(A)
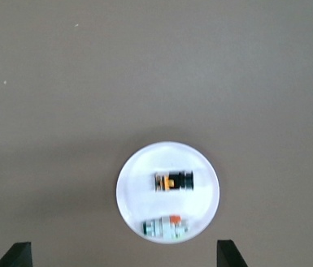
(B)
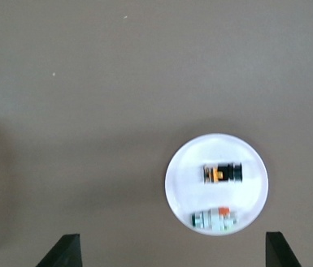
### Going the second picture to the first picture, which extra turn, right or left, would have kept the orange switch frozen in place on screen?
left

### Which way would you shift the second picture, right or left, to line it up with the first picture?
left

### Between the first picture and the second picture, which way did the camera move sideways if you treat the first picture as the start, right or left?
left

